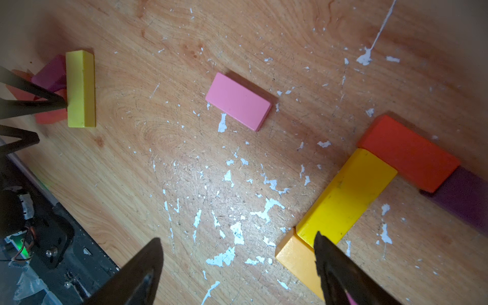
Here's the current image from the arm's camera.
<question>With zero at the image's left edge, would a horizontal ruler reading at the pink block at (x=227, y=95) exceed one at the yellow bar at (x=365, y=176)?</question>
<answer>no</answer>
<question>If you index the photo as a matrix with rows counted from the top, does the yellow bar sit in an earlier row than the purple block at (x=49, y=78)?</question>
<answer>no</answer>
<question>If the camera's far clipping plane were pulled steadily inward, which of the purple block at (x=49, y=78) or the orange block at (x=421, y=161) would get clipped first?</question>
<answer>the purple block</answer>
<question>Would pulling the yellow bar toward the purple block at (x=49, y=78) mean dragging it to the left in the image?</question>
<answer>yes</answer>
<question>Suppose scene points in front of the lens get negative z values. Which object's z is the maximum of the two, the purple block at (x=49, y=78) or the orange block at (x=421, y=161)?</question>
<answer>the orange block</answer>
<question>If the camera photo were rotated 360 degrees, which side of the purple block at (x=49, y=78) would the orange block at (x=421, y=161) appear on: right or left?</question>
<answer>right</answer>
